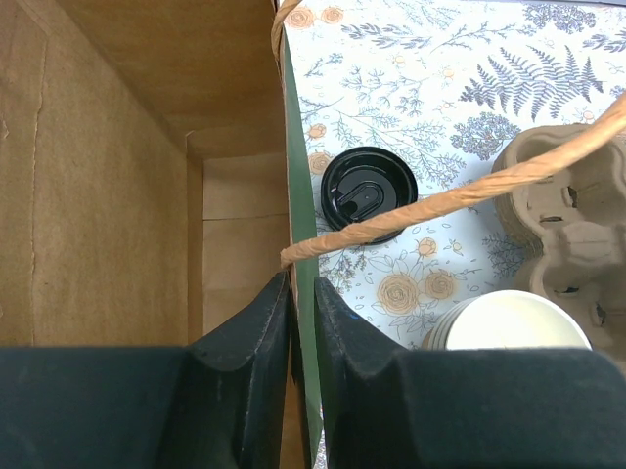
How far are the pincers' tips from the black lid, in cm? Return JSON.
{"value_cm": 24.0}

Would the hand remain short of the kraft cup near x=507, y=318 following a 7 centimetres forward move along its axis? Return JSON.
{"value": false}

To center the gripper on the kraft cup near x=507, y=318, go left or right? Return JSON.
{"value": "right"}

